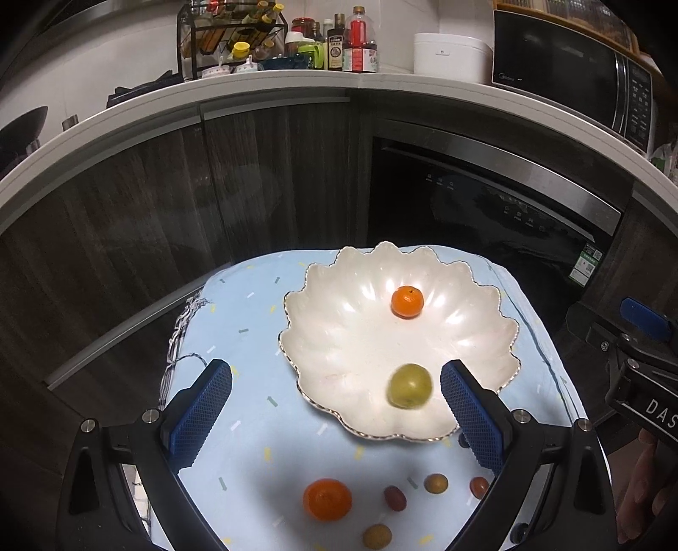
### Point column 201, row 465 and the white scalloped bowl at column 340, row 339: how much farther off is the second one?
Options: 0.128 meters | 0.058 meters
0.128 meters

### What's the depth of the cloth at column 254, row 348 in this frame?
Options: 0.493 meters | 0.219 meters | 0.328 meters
0.328 meters

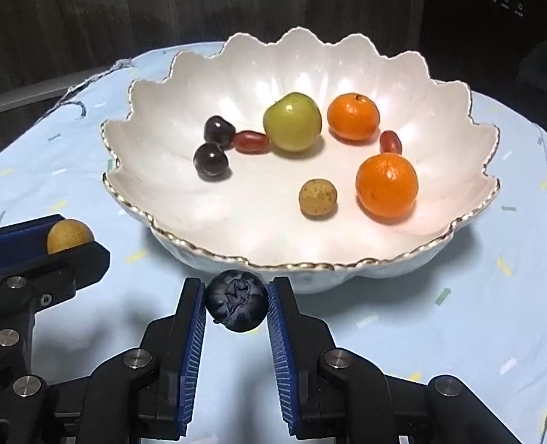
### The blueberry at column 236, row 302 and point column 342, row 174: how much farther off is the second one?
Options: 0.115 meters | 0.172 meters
0.172 meters

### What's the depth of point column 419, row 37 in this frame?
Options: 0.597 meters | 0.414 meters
0.597 meters

